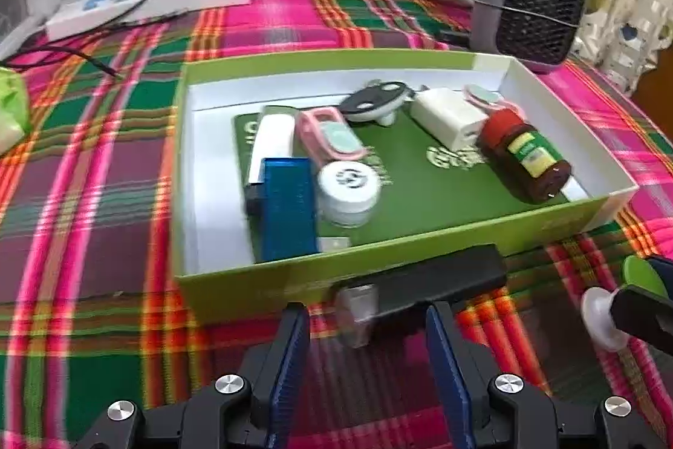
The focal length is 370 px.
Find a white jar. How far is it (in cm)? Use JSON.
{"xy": [349, 193], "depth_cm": 15.9}
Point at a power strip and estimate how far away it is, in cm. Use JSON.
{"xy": [154, 3], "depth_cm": 31.0}
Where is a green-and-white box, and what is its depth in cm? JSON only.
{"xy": [566, 223], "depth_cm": 17.0}
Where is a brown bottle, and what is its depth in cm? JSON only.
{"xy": [526, 154], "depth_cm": 19.0}
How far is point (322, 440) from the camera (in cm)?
11.2
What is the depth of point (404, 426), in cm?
11.9
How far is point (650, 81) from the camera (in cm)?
78.2
